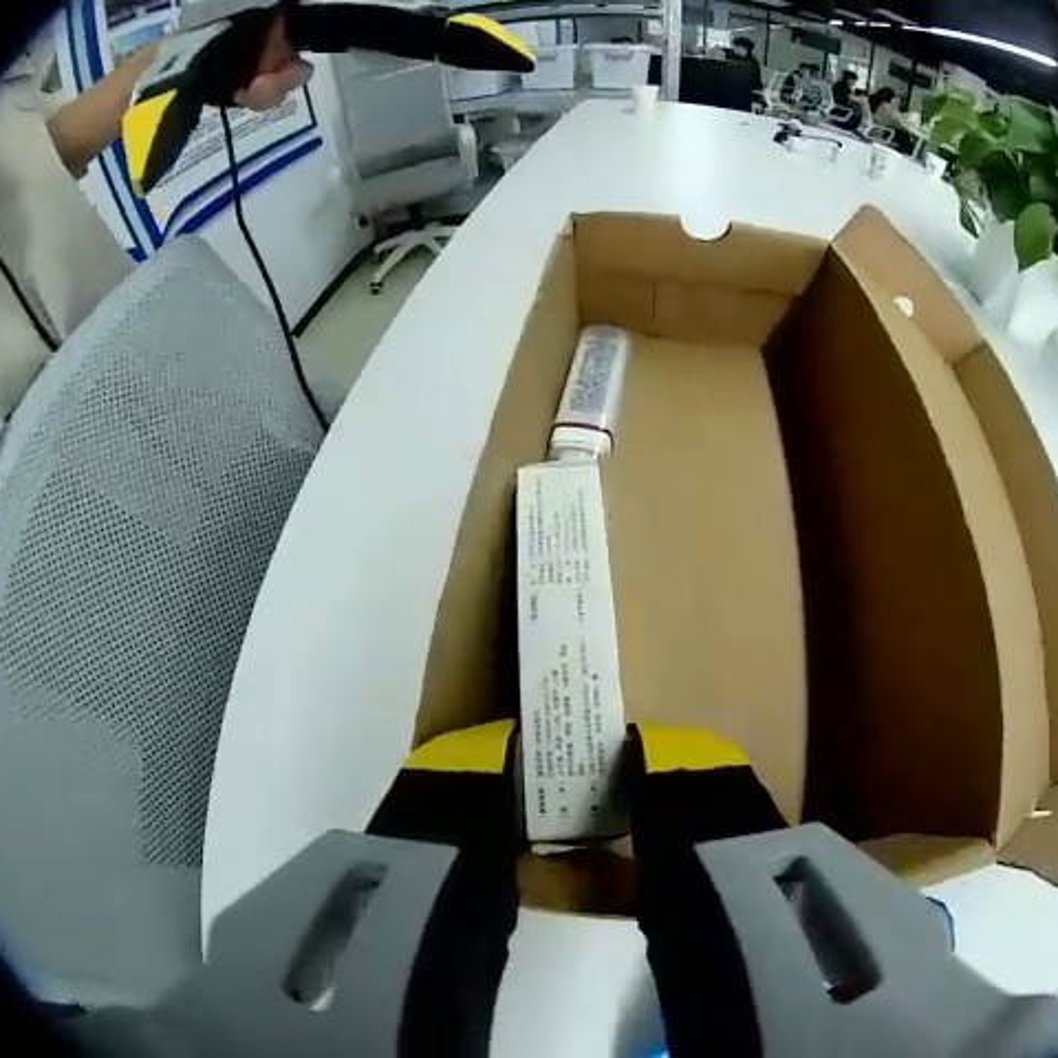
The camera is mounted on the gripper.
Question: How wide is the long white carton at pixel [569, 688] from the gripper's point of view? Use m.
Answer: About 0.027 m.

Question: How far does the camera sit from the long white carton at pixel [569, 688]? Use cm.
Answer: About 11.9 cm.

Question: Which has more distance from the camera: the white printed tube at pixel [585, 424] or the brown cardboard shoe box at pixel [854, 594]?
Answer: The white printed tube.

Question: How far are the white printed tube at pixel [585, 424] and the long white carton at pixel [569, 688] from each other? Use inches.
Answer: About 4.9 in.

